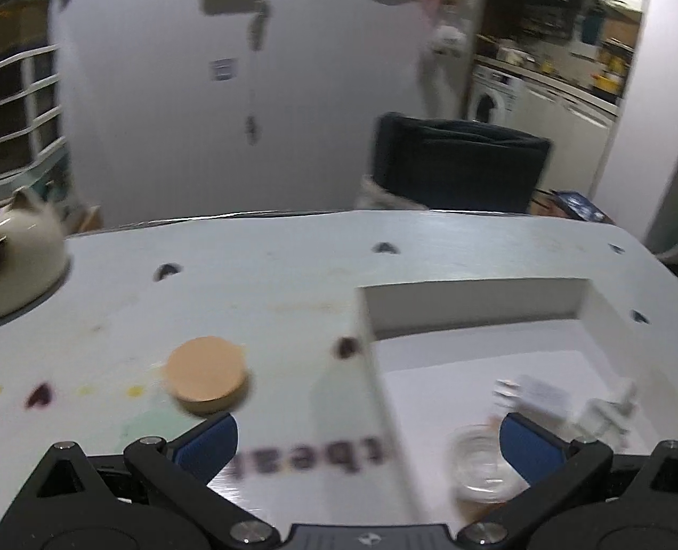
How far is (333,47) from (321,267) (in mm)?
760

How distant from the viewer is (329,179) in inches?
44.83

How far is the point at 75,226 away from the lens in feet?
3.07

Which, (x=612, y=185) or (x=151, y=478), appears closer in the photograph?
(x=151, y=478)

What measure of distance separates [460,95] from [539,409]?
3.359 feet

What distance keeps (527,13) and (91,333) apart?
3.60 m

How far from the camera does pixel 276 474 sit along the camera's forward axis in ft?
0.80

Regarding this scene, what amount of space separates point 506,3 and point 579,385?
11.348 feet

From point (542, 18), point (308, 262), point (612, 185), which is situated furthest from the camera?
point (542, 18)

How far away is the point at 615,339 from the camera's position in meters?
0.34

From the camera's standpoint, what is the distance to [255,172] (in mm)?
1090

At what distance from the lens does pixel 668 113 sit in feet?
3.86

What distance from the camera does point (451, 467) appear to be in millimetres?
217

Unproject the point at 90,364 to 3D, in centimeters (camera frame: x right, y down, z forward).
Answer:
(-22.6, 7.3, 30.2)

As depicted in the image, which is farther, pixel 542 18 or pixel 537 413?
pixel 542 18

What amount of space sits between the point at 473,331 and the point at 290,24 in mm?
893

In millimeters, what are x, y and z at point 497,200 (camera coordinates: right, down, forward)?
(316, -157, 752)

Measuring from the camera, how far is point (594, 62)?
2.01 m

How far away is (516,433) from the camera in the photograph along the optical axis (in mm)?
116

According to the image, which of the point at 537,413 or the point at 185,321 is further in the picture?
the point at 185,321

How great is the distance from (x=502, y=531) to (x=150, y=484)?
0.235 feet

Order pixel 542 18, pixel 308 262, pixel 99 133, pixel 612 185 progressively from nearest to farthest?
pixel 308 262 → pixel 99 133 → pixel 612 185 → pixel 542 18

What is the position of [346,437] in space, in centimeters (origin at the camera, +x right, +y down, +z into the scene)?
(0.4, 11.7, 27.0)
